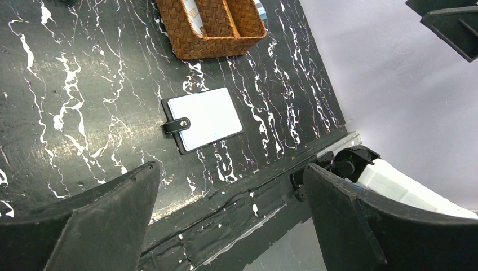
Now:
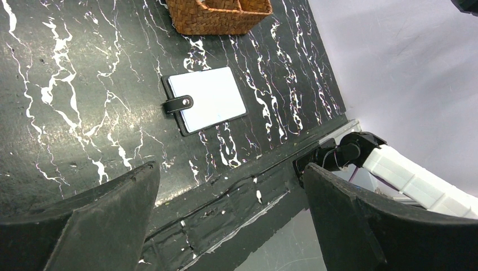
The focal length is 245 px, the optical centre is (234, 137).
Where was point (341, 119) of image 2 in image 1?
[340, 132]
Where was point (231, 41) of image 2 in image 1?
[229, 62]
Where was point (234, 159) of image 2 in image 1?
[230, 175]
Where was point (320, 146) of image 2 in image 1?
[318, 159]
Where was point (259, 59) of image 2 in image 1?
[256, 78]
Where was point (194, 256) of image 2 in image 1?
[191, 267]
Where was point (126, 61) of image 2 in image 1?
[129, 87]
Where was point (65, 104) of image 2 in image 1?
[74, 130]
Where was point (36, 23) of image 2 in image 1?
[50, 59]
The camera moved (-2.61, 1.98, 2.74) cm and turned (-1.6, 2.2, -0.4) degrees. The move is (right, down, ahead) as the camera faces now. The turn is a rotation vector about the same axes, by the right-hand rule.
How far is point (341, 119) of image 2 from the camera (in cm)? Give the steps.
Same point in image 1: (340, 132)
Lens distortion: small
With the camera's turn undone = (340, 132) rotated by (1.6, -2.2, 0.4) degrees = (329, 126)
Shift in x = 329 − 341 = -12 px
Pixels from centre = 329 − 234 = 95 px
Depth = (focal length × move right − pixels from centre × move ahead) / shift = (245 × (-2.61) − 95 × 2.74) / (-12) = (-639.45 − 260.3) / (-12) = -899.75 / (-12) = 75.0 cm
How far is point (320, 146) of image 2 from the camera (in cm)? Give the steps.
Same point in image 1: (318, 159)
Lens distortion: small
With the camera's turn undone = (318, 159) rotated by (1.6, -2.2, 0.4) degrees = (307, 152)
Shift in x = 307 − 320 = -13 px
Pixels from centre = 307 − 234 = 73 px
Depth = (focal length × move right − pixels from centre × move ahead) / shift = (245 × (-2.61) − 73 × 2.74) / (-13) = (-639.45 − 200.02) / (-13) = -839.47 / (-13) = 64.6 cm
